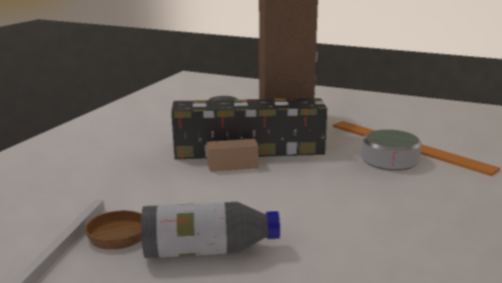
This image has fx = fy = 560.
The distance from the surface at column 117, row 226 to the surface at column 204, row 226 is 134 mm.
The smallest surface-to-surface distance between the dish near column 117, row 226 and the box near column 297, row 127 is 187 mm.
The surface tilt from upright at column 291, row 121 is 0°.
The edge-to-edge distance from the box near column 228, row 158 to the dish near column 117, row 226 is 161 mm.
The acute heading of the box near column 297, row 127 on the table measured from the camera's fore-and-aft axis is 86°.
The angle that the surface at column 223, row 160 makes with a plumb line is 0°.
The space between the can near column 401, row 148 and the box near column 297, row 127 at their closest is 55 mm.
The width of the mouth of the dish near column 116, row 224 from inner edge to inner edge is 64 mm.
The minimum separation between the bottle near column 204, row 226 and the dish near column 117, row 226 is 6 mm.
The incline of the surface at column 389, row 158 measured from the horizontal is 90°.
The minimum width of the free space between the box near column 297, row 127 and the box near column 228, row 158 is 14 mm.
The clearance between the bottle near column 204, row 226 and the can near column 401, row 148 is 245 mm.
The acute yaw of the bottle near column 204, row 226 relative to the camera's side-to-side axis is 5°.
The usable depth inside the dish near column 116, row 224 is 11 mm.
